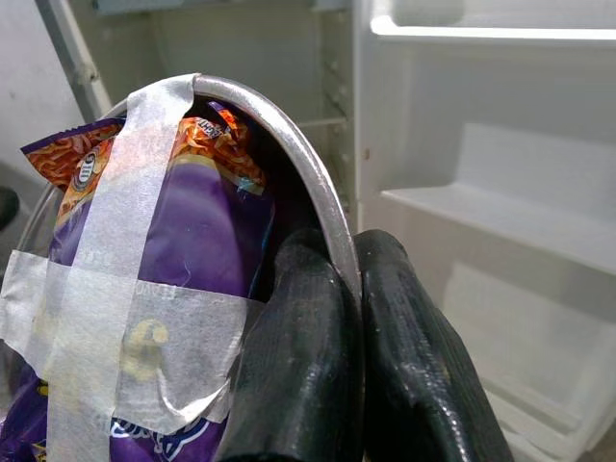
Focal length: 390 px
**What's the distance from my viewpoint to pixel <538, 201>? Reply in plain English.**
The range from the camera to pixel <538, 201> is 44.9 centimetres.

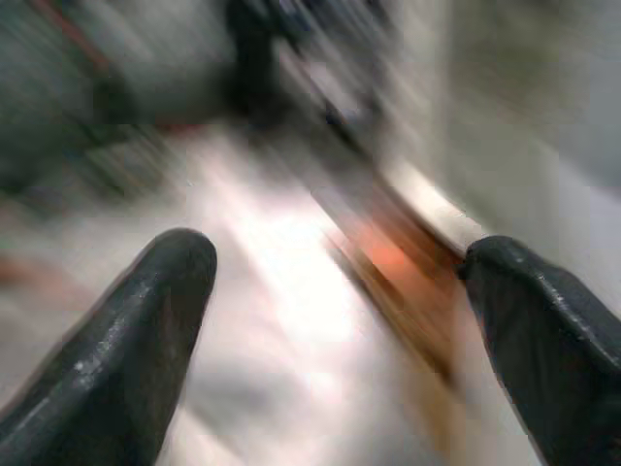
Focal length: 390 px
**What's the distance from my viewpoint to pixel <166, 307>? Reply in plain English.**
The range from the camera to pixel <166, 307> is 7.1 centimetres.

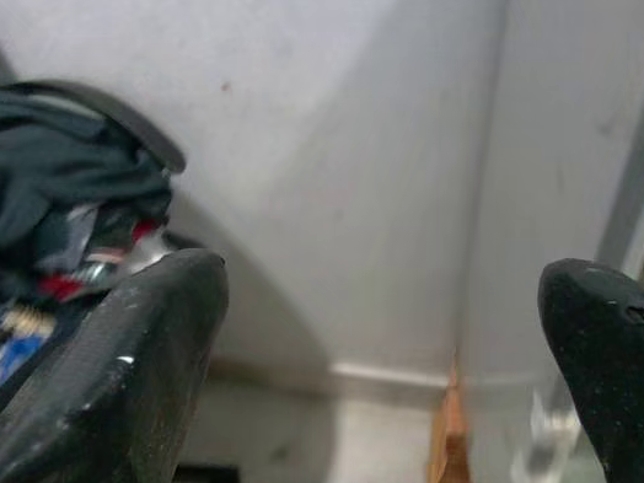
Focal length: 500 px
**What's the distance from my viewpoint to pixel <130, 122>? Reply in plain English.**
The range from the camera to pixel <130, 122> is 72.7 centimetres.

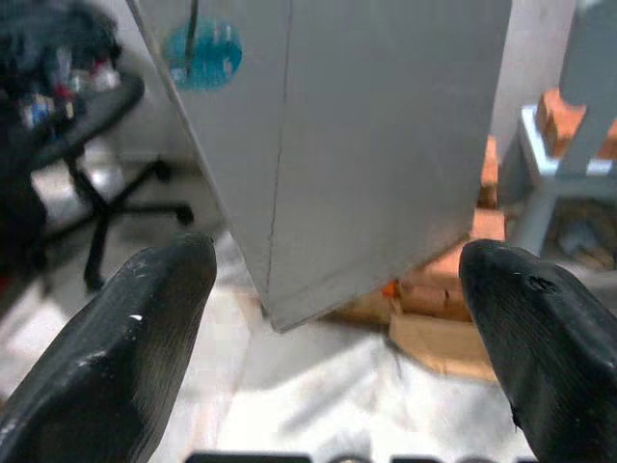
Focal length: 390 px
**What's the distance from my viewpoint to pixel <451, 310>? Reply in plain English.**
The range from the camera to pixel <451, 310> is 84.6 centimetres.

